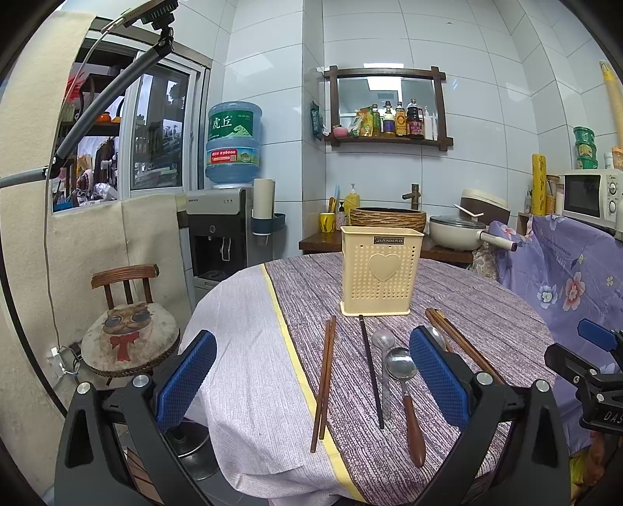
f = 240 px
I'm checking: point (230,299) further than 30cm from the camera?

Yes

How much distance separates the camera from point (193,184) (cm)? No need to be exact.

108cm

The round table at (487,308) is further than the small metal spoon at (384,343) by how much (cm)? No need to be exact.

9cm

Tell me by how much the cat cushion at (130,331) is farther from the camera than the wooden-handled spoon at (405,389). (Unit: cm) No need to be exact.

24cm

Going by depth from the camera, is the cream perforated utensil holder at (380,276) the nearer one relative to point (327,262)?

Yes

